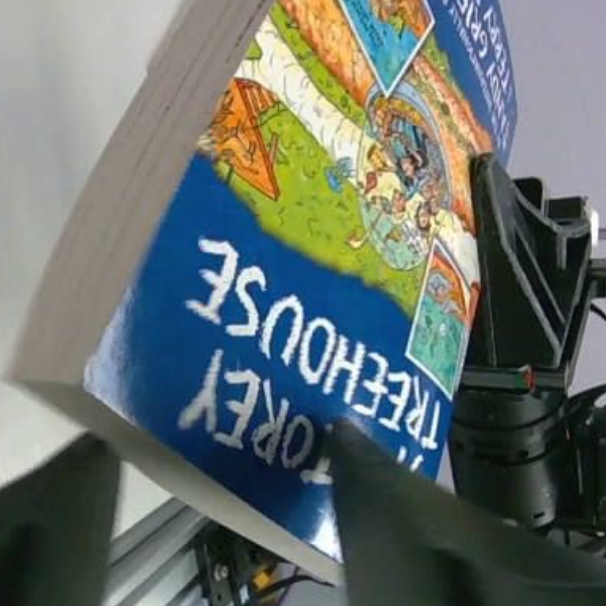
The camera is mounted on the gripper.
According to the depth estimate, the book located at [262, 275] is 12cm from the camera.
